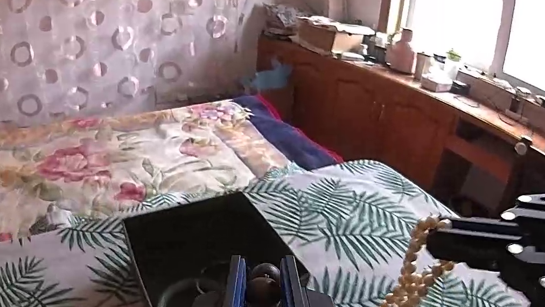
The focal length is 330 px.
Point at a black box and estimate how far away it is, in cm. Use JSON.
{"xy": [184, 245], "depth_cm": 32.6}
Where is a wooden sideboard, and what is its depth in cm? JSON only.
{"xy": [364, 111], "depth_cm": 160.6}
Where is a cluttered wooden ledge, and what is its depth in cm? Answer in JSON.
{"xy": [477, 148], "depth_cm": 113.3}
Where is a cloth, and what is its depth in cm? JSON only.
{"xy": [20, 304], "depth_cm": 24.4}
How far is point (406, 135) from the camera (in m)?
1.426
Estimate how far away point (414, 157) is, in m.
1.419
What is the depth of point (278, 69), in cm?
200.7
